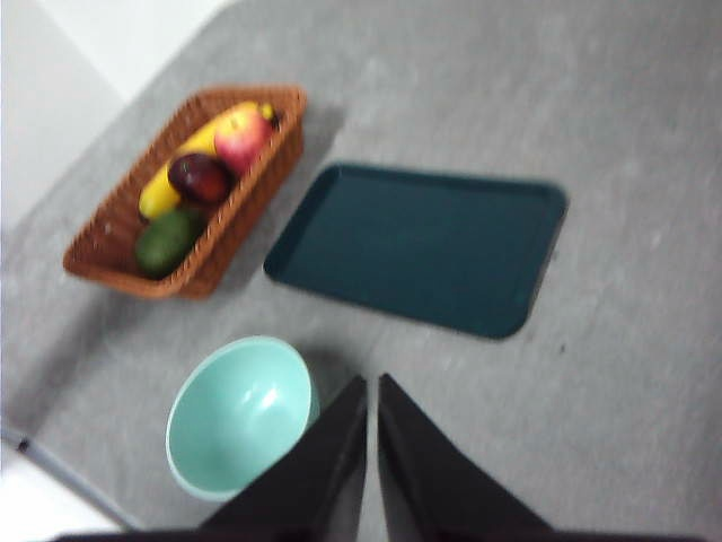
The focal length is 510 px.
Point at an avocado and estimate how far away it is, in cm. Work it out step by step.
Pixel: (170, 239)
Endpoints: (141, 269), (190, 216)
Apparent span = √((190 - 141)² + (269 - 216)²) = 72 px
Real span ≈ 7.2 cm
Distance from the camera = focal length × real span / apparent span = 510 × 7.2 / 72 = 51.0 cm
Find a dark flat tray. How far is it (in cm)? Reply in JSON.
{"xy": [423, 242], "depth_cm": 47.2}
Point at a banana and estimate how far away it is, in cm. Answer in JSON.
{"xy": [159, 197], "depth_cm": 57.6}
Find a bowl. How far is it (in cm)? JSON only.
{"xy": [239, 417], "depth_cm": 42.3}
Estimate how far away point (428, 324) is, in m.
0.423
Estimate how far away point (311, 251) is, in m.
0.516
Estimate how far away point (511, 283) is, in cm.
41.6
